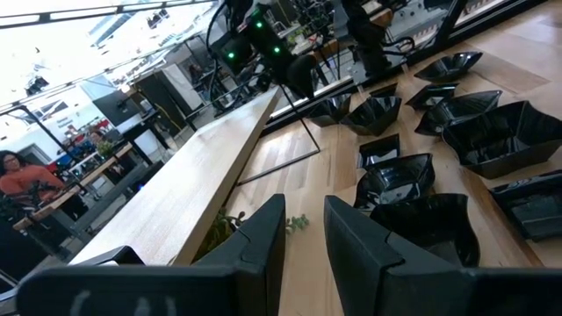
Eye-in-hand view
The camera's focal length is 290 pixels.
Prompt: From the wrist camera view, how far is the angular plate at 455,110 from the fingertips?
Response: Approx. 0.372 m

